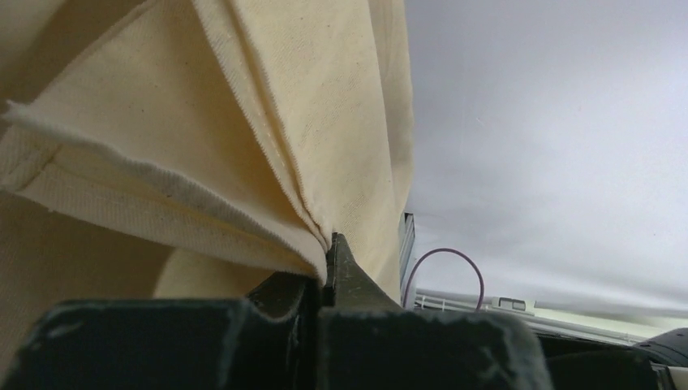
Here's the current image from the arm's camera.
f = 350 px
Depth ordering question: the spot at pixel (180, 218) in front of the spot at pixel (522, 339) relative to the camera?
Answer: Nope
depth from camera for the spot at pixel (47, 67)
Answer: About 4.8 inches
How much more distant than the spot at pixel (82, 326) is the spot at pixel (596, 164)?
Answer: About 22.4 inches
From the camera, how far is the spot at pixel (607, 289)?
Answer: About 30.0 inches
